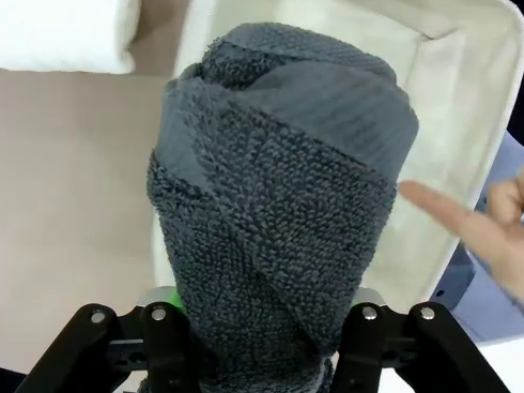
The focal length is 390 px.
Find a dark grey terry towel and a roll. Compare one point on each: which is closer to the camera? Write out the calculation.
Dark grey terry towel: pixel (289, 129), depth ≈ 8.0 cm
Roll: pixel (13, 12), depth ≈ 19.4 cm
Compare the depths: 8.0 < 19.4
Answer: dark grey terry towel
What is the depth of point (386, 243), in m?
0.36
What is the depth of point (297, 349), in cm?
9.7
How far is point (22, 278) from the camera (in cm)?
36.2
